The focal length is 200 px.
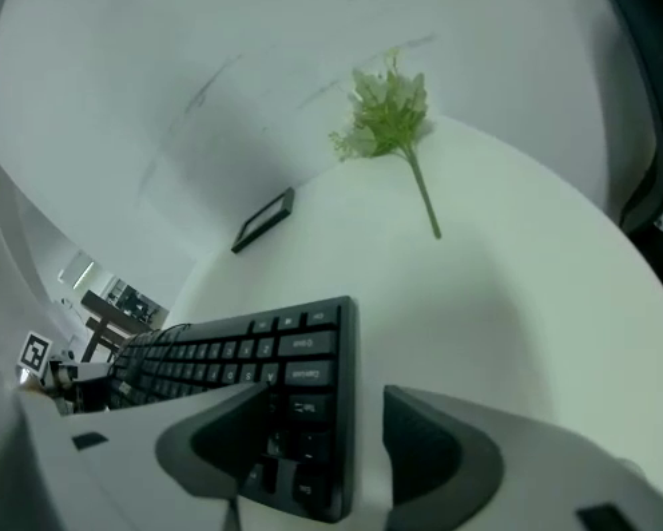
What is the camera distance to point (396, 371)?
4.32 inches

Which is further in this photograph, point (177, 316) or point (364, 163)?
point (177, 316)

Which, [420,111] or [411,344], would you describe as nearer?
[411,344]

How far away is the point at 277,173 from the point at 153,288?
2.724ft

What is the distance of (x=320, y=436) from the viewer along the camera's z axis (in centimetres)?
8.1

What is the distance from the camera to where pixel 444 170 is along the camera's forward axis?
0.201 metres

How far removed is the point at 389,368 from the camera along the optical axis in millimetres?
113

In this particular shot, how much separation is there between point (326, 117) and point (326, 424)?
0.454 m

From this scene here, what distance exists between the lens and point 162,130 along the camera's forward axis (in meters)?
0.336

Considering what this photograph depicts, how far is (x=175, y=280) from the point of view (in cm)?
70.4

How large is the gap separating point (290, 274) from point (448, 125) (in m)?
0.335

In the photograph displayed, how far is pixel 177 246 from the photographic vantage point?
58.0 cm

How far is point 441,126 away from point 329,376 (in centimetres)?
38.1

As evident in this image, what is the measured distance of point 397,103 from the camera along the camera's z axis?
0.241 metres

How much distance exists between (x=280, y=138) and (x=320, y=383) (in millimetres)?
441

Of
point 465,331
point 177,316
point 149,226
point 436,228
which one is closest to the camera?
point 465,331

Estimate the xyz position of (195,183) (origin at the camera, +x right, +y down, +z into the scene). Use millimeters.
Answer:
(-338, -212, 438)

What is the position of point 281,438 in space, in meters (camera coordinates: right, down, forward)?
(-0.027, 0.092, 0.084)

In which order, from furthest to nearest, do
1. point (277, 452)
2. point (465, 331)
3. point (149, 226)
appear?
point (149, 226)
point (465, 331)
point (277, 452)

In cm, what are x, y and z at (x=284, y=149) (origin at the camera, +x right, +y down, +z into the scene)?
(-9.8, -24.6, 39.3)

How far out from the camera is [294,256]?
26.1 centimetres

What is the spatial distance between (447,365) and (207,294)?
420 mm
